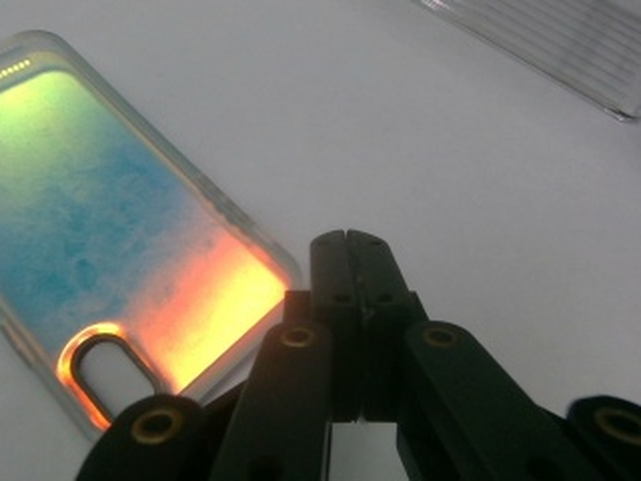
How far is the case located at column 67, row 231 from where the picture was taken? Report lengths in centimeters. 13.8
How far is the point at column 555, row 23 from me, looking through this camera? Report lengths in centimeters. 24.6
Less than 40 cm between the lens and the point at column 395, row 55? Yep.
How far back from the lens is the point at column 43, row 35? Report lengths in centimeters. 17.3
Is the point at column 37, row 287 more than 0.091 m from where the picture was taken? Yep.
